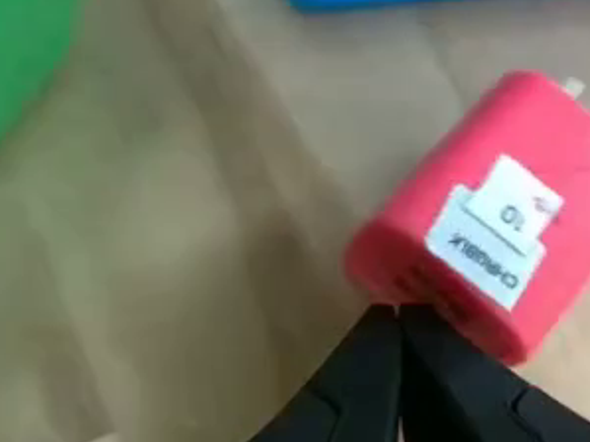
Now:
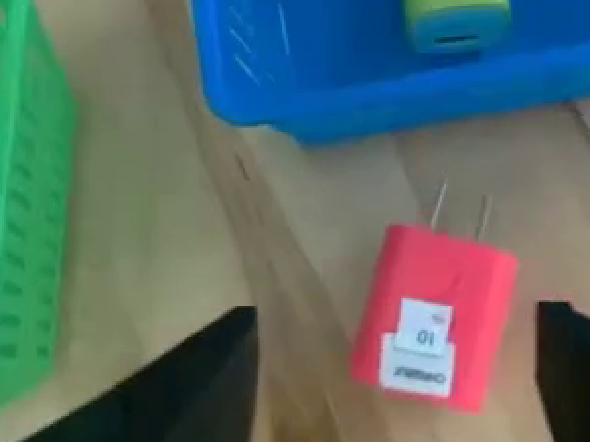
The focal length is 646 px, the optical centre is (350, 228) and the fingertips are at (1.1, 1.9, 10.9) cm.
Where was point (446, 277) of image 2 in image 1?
[569, 160]
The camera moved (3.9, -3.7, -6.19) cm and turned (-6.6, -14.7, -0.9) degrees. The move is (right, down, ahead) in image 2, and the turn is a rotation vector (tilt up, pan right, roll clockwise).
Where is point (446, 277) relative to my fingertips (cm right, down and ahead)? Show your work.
Match in image 1: (569, 160)
Lens distortion: small
With the camera's turn undone = (569, 160) rotated by (6.6, 14.7, 0.9) degrees = (786, 74)
Shift in x = 786 - 446 = 340 px
Pixels from centre = 786 - 350 = 436 px
Depth = (focal length × move right - pixels from centre × move ahead) / shift = (646 × 3.9 - 436 × (-6.19)) / 340 = (2519.4 - (-2698.84)) / 340 = 5218.24 / 340 = 15.3 cm
Right of the camera = (x - centre x) × depth / focal length = (446 - 350) × 15.3 / 646 = 2.3 cm
Down from the camera = (y - centre y) × depth / focal length = (277 - 228) × 15.3 / 646 = 1.2 cm
Offset = (right, down, depth) - fingertips = (2.3, 1.2, 15.3) - (1.1, 1.9, 10.9) = (1.2, -0.7, 4.4) cm
If I closed now, would that point be between the fingertips? no
